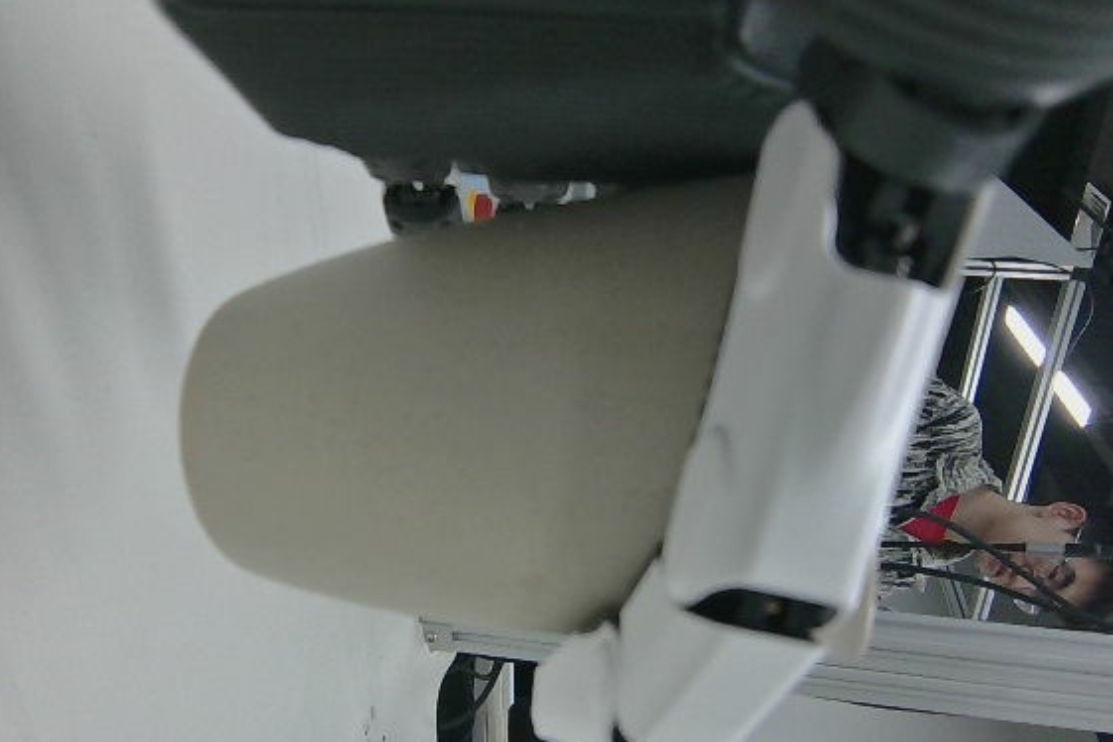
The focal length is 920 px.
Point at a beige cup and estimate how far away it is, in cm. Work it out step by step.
Position in the image: (465, 423)
Edge pixels: (450, 230), (522, 629)
Span in the image = sqrt((522 - 450)**2 + (629 - 230)**2) = 405 px
True span ~ 5.5 cm
Distance = focal length * true span / span in the image = 920 * 5.5 / 405 = 12.5 cm
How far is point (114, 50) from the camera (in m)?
0.286
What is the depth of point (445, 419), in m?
0.115
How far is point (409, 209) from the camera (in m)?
0.156
